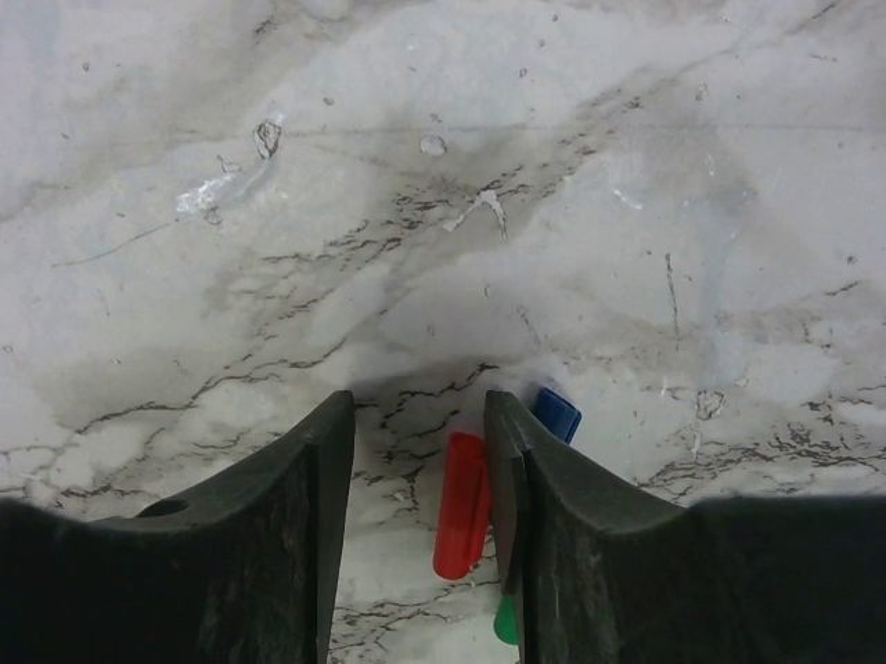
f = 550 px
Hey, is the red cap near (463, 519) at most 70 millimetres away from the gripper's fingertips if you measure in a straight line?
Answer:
Yes
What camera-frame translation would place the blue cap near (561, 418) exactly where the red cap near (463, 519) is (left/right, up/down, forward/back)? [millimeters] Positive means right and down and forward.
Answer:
[-27, 29, 5]
